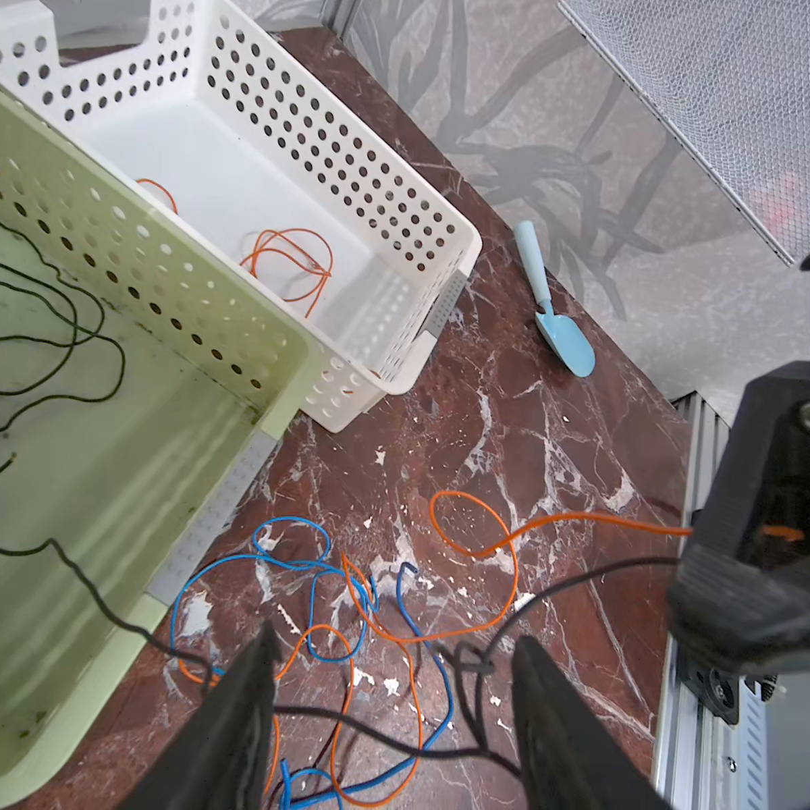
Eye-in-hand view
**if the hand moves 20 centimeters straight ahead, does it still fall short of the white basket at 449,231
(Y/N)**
Y

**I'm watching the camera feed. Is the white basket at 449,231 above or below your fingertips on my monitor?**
The white basket at 449,231 appears above the fingertips in the photo.

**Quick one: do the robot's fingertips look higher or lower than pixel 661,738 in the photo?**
The robot's fingertips are higher in the photo.

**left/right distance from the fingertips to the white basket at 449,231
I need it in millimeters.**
For the white basket at 449,231: 51 millimeters right.

